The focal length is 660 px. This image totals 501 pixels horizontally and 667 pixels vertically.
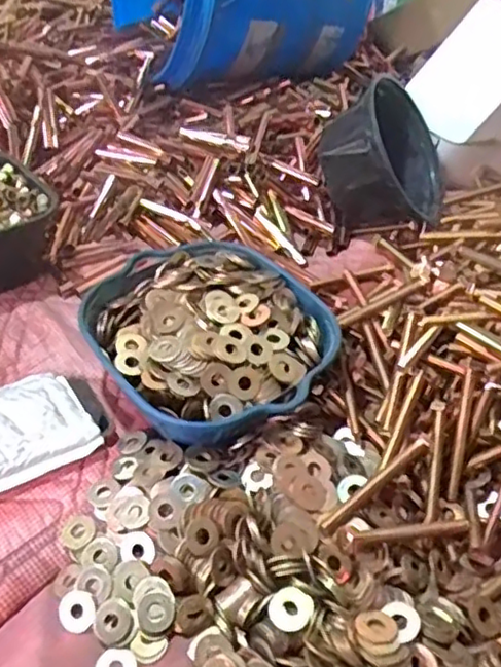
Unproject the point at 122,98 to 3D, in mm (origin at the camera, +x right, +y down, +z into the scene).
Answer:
(-161, -297, 822)

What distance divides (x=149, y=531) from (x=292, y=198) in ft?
1.413

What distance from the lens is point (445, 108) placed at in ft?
2.625

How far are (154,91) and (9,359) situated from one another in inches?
16.70

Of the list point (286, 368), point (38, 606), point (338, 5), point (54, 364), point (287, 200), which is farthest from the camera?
point (338, 5)

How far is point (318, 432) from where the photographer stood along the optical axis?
1.736 ft

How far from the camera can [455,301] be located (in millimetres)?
585

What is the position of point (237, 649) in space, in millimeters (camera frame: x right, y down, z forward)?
(-8, 190, 404)

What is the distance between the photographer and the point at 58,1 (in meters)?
0.999

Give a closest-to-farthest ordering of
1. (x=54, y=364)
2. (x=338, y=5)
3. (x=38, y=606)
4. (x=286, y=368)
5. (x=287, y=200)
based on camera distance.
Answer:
(x=38, y=606), (x=286, y=368), (x=54, y=364), (x=287, y=200), (x=338, y=5)

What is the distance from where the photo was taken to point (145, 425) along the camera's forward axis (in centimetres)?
54.1

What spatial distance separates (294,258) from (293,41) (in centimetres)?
31.4

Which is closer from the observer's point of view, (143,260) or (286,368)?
(286,368)

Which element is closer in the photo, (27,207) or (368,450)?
(368,450)

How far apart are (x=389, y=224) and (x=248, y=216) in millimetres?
158

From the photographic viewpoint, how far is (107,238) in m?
0.703

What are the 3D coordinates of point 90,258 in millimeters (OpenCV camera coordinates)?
(-167, -78, 678)

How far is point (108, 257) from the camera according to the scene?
2.248 ft

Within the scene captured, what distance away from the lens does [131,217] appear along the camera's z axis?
71.8 cm

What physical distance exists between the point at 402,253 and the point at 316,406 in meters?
0.253

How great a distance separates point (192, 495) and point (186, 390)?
0.251ft

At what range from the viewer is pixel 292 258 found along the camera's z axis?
71.6 cm

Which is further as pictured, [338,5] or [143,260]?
[338,5]
